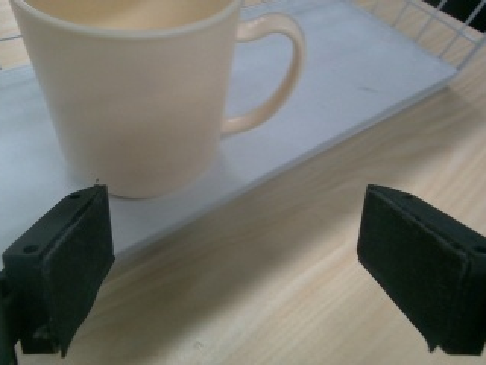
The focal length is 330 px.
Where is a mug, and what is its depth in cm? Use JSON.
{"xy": [134, 92], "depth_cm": 11.5}
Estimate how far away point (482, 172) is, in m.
0.23
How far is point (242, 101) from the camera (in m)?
0.22
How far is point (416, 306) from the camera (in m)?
0.07
